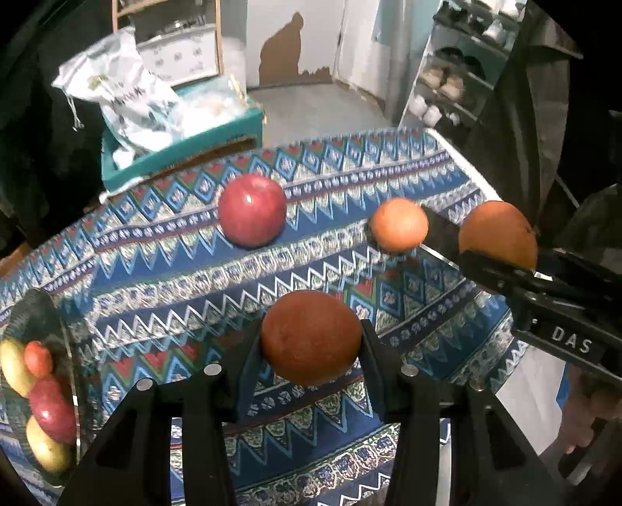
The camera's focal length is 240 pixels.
Suppose a robot must pull the blue patterned cloth at <152, 290>, not push it, so it ends up further off-centre in the image. Which side of the blue patterned cloth at <152, 290> should the gripper hold, left or right?
[a] right
[b] left
b
After a pan to centre the blue patterned cloth at <152, 290> that goes twice as far as needed, on which side of centre does the blue patterned cloth at <152, 290> end up, right or left?
[a] right
[b] left
a
